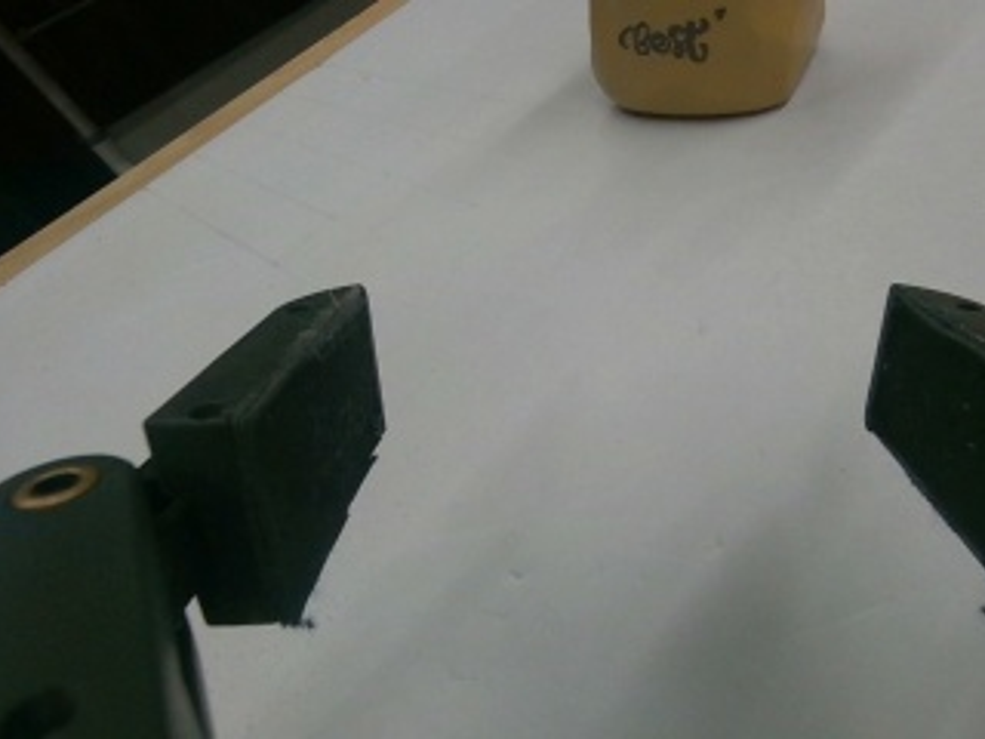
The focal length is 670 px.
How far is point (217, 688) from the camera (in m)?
0.151
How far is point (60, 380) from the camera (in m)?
0.253
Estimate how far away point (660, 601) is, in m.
0.137
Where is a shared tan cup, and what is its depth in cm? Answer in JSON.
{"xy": [694, 56], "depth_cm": 22.0}
